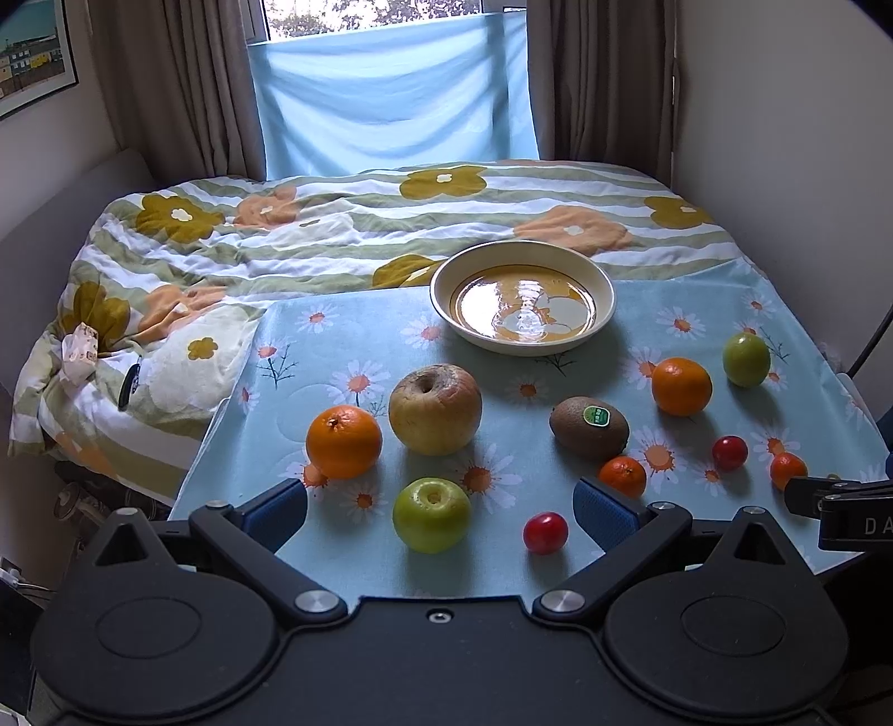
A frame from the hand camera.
- In this photo, which way must the daisy-print cloth at pixel 335,347 travel vertically to reach the green apple at pixel 431,515: up or down?
- down
- To reach the cream bowl at pixel 606,291, which way would the yellow apple at pixel 436,409 need to slide across the image, right or left?
- right
- To reach where the cream bowl at pixel 606,291 sits, must the cherry tomato at pixel 546,532 move closer to the camera or farther from the camera?
- farther
- With the wrist camera held in place, toward which side should the kiwi be moved to centre it horizontally in the image?
- left
